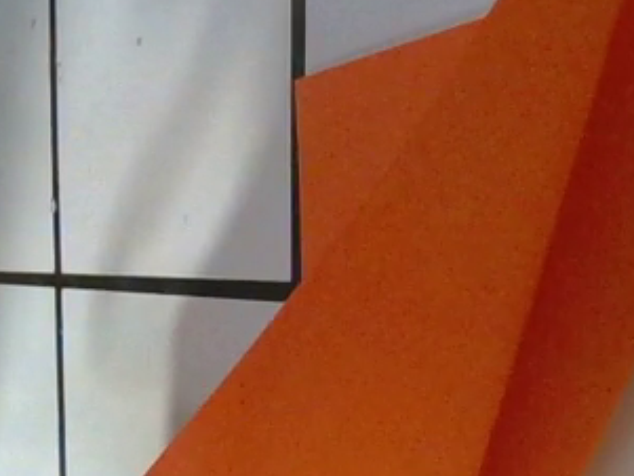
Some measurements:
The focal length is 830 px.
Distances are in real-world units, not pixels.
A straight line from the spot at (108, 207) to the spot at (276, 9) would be 0.073 m long.
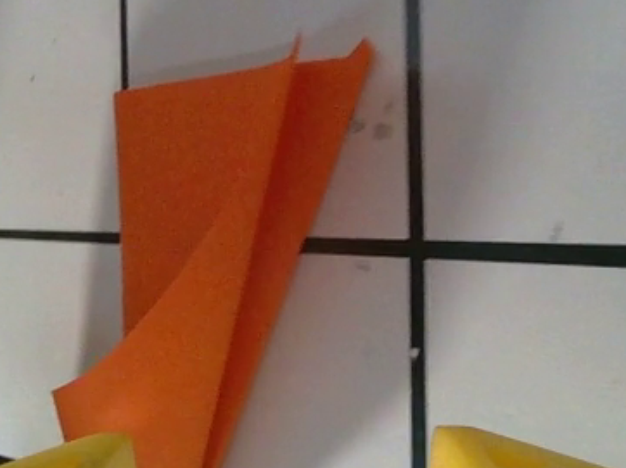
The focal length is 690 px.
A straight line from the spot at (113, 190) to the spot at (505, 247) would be 0.127 m long.
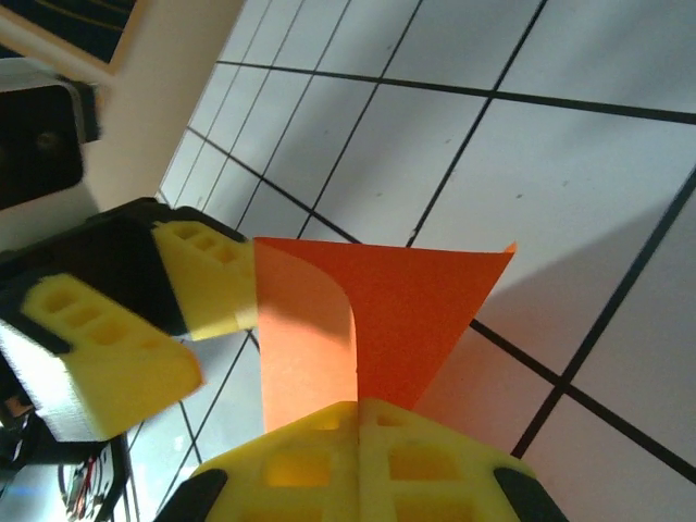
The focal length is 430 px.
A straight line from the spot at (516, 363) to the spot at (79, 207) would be 0.192 m long.
